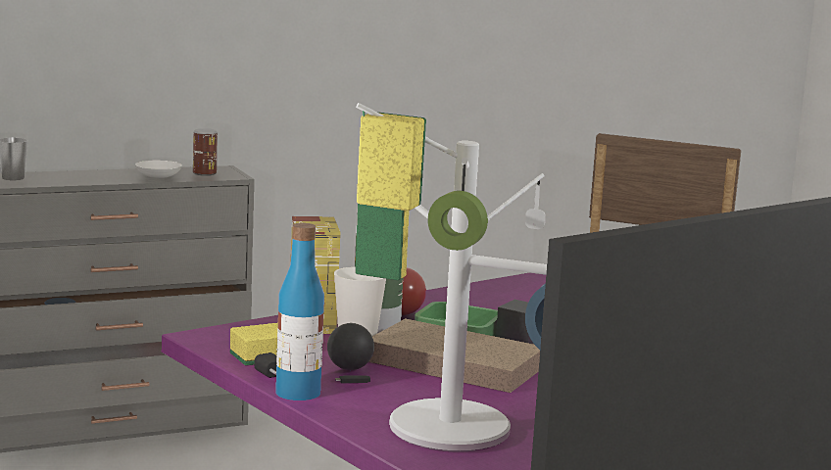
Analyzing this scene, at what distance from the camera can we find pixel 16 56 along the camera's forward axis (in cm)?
403.7

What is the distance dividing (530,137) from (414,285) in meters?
2.716

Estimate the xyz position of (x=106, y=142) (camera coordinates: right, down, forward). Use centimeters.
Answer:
(-94.6, -28.3, 421.0)

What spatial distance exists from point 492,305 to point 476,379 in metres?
0.401

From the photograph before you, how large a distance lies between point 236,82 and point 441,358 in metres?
2.566

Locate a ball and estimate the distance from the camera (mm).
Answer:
(350, 346), 1910 mm

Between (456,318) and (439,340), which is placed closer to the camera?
(456,318)

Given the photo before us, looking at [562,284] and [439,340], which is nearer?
[562,284]

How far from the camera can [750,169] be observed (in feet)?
17.298

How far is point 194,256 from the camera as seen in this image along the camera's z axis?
12.321ft

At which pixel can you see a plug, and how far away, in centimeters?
[354,379], 189.4 centimeters

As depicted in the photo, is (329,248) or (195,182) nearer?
(329,248)

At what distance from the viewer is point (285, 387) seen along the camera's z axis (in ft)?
5.969

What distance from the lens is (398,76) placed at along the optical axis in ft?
14.975

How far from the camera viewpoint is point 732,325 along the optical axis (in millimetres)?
1548

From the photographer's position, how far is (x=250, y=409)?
4.074 metres

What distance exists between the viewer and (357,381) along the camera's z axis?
6.218 ft

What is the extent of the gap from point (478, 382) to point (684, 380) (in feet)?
1.470

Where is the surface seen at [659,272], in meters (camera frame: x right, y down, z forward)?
(0.256, 0.040, 1.447)
